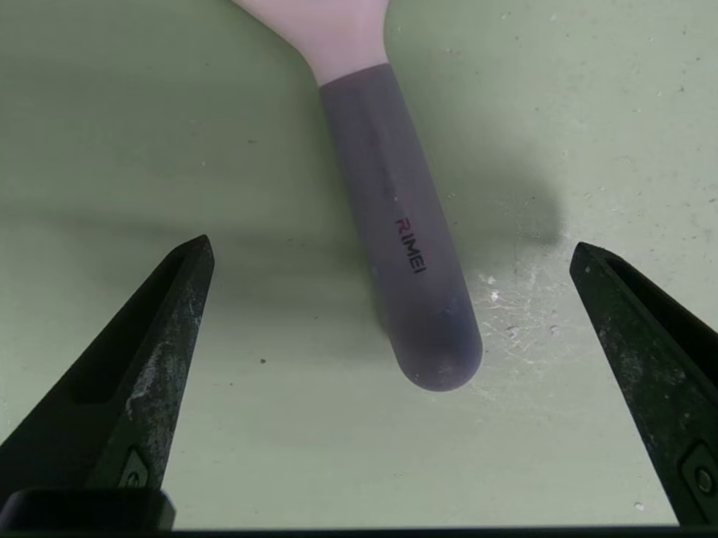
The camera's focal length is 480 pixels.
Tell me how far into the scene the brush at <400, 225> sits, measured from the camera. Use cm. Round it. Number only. 11
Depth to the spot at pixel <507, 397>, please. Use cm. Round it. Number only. 16
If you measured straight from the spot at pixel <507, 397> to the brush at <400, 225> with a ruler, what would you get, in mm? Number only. 77
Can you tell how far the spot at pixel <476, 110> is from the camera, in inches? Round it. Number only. 5
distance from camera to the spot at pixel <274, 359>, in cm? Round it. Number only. 15
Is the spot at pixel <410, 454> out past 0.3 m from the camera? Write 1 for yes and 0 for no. 0
